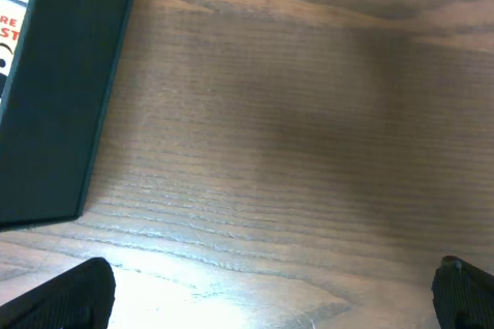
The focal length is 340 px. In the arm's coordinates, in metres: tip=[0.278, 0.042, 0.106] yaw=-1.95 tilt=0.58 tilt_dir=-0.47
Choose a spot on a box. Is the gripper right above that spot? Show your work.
Box: at (57, 91)
Spot straight below the gripper: (257, 243)
Error right in the picture: about -0.104 m
Error up in the picture: about 0.080 m
Picture right, in the arm's axes = (cos(yaw), sin(yaw)) = (cos(-1.95), sin(-1.95)) = (-0.370, -0.929)
Picture up, in the arm's axes = (-sin(yaw), cos(yaw)) = (0.929, -0.370)
Move = error right * picture right + error up * picture up = -0.104 * (-0.370, -0.929) + 0.080 * (0.929, -0.370) = (0.113, 0.067) m
Target = tip + move = (0.278, 0.042) + (0.113, 0.067) = (0.391, 0.109) m
Length of the move = sqrt(0.113^2 + 0.067^2) = 0.131 m
Lined up (within 0.02 m)? 0.131 >= 0.02, so no
